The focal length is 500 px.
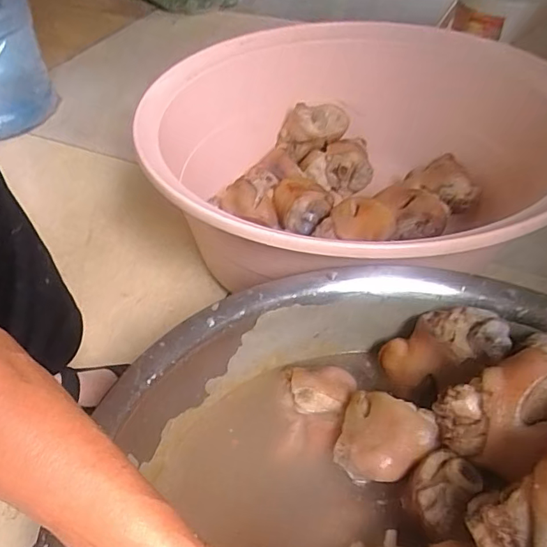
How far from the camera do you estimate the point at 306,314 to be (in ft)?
1.676

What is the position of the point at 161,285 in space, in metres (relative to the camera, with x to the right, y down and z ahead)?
(-0.167, 0.019, 0.735)

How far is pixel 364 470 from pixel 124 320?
420 millimetres

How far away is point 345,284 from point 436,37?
1.845 feet

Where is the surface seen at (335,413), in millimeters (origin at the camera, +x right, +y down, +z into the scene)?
(59, 138, 487)

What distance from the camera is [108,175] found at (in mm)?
961

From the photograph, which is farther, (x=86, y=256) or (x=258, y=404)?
(x=86, y=256)

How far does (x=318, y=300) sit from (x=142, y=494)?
32.4cm

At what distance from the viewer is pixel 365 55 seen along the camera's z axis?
0.910 m

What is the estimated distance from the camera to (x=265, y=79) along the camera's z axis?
87.9 centimetres

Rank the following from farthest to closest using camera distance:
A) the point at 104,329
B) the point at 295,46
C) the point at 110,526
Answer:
the point at 295,46, the point at 104,329, the point at 110,526

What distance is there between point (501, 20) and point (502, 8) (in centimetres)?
5.9

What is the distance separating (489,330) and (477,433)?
10.7 cm

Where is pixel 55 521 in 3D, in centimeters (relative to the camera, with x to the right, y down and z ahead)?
(-9.6, 11.0, 20.2)

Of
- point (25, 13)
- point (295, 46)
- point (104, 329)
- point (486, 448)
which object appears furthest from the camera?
point (25, 13)

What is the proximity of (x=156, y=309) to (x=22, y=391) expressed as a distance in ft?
1.663

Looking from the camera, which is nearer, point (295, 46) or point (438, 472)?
point (438, 472)

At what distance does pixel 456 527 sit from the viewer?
372 millimetres

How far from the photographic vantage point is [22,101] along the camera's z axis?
1050 mm

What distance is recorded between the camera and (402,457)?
0.410 m

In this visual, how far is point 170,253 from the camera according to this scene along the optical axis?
0.772m

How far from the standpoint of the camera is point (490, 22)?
96.2 centimetres

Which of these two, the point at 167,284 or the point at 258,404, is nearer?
the point at 258,404
